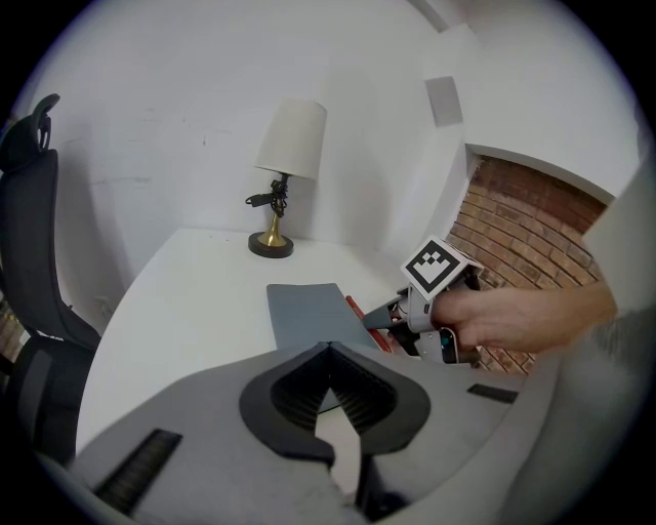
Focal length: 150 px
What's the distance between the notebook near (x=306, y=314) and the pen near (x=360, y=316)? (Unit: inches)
~4.1 in.
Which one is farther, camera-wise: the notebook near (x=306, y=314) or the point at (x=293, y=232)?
The point at (x=293, y=232).
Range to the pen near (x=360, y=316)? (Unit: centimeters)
~28.6 cm.
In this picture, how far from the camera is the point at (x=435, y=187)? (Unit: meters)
~0.600 m.
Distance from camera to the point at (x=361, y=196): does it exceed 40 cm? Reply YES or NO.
YES.
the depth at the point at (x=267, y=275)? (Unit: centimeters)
~32.8 cm.
